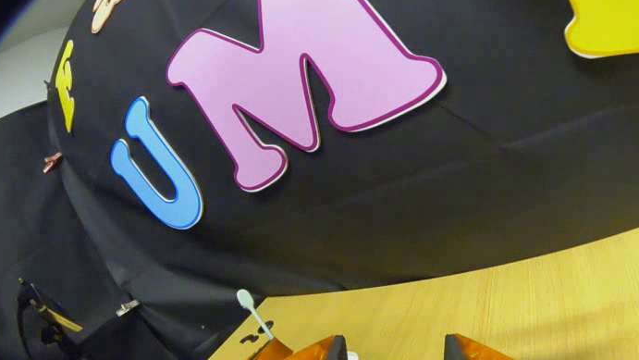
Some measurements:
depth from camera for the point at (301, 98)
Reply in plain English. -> Its depth is about 35.3 centimetres.
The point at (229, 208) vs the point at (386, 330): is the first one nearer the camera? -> no
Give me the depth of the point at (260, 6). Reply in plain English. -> 31.1 centimetres, roughly.
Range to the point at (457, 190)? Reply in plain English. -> 33.4 centimetres or so.
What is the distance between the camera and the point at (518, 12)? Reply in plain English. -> Somewhere near 19.9 centimetres.
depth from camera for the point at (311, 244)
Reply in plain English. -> Roughly 51.9 centimetres.
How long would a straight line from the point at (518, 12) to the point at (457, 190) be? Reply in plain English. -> About 24.8 centimetres apart.
